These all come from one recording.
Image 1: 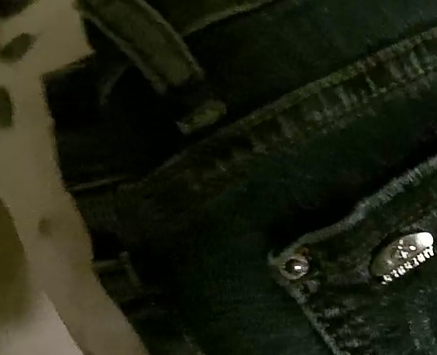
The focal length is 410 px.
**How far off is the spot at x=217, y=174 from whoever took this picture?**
about 10.4 centimetres

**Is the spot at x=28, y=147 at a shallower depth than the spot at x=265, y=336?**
no

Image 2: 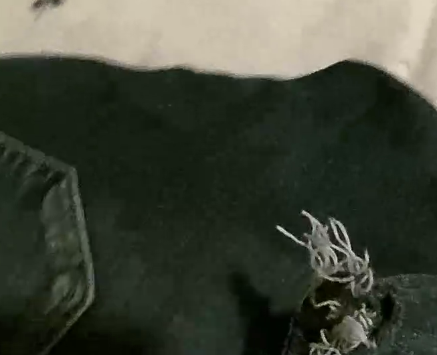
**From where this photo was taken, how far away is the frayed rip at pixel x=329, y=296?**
about 11.6 centimetres

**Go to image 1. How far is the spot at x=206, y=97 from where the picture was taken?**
about 10.7 centimetres

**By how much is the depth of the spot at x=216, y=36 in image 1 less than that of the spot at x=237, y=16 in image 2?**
8.0 centimetres

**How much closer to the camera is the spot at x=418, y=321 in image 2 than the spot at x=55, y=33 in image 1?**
3.1 centimetres

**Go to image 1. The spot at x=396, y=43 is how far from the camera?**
about 10.3 centimetres

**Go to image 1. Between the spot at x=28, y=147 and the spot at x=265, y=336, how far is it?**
about 11.2 centimetres

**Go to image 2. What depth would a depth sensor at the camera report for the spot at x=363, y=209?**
about 15.0 centimetres

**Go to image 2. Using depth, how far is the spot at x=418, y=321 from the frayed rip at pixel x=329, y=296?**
about 3.5 centimetres

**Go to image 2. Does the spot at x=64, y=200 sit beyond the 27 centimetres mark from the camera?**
no

